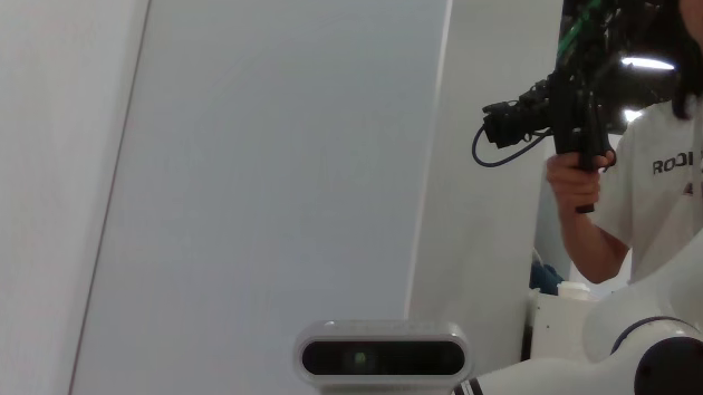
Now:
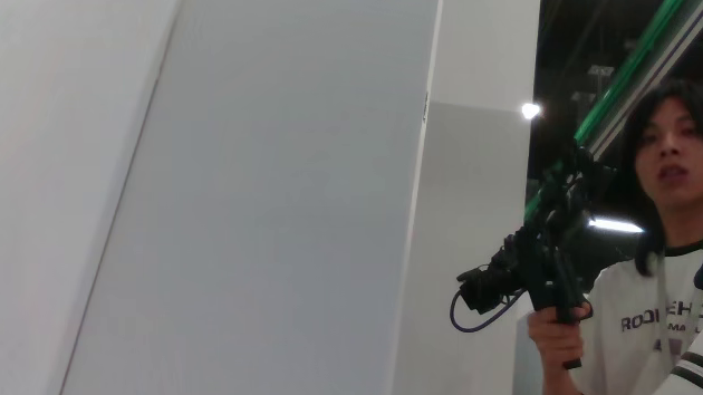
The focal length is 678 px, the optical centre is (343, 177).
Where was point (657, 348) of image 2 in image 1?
[688, 192]
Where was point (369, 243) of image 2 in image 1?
[398, 93]
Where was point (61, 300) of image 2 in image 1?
[92, 155]
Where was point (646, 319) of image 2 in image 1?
[679, 162]
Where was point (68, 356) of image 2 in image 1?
[104, 207]
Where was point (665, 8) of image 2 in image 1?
out of view
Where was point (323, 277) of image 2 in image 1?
[350, 128]
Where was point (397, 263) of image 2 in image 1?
[426, 114]
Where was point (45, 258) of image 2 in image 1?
[70, 114]
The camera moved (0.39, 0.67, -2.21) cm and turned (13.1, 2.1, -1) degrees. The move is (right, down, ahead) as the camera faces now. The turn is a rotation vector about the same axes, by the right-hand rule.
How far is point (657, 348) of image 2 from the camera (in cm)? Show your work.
In image 1: (688, 192)
Lens distortion: small
Corrected for the turn = (688, 192) rotated by (-13.1, -2.1, 1) degrees = (666, 355)
Shift in x = 666 - 657 = 9 px, too small to triangulate
Depth ≈ 103.2 cm
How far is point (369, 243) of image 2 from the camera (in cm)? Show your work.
In image 1: (398, 93)
Lens distortion: small
Corrected for the turn = (398, 93) rotated by (-13.1, -2.1, 1) degrees = (373, 249)
Shift in y = 249 - 243 = 6 px, too small to triangulate
Depth ≈ 88.2 cm
